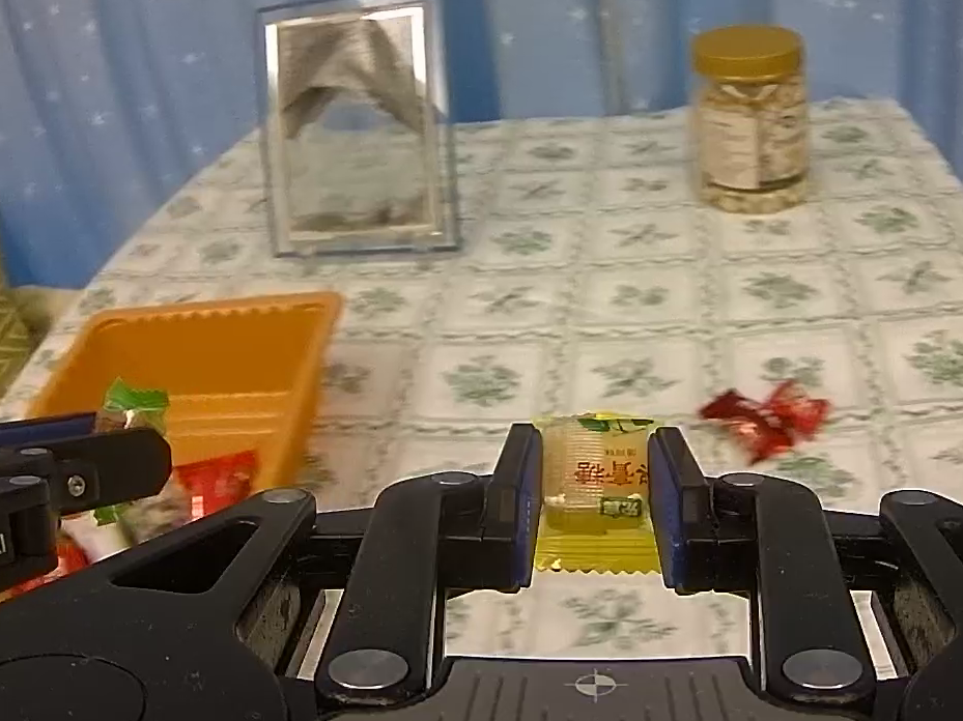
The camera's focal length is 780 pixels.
The way the yellow snack packet must go, vertically in the frame, to land at the gold-lidded jar is up.
In the frame, the yellow snack packet relative to the gold-lidded jar is on the left.
Along the camera's depth axis, the gold-lidded jar relative to the yellow snack packet is farther.
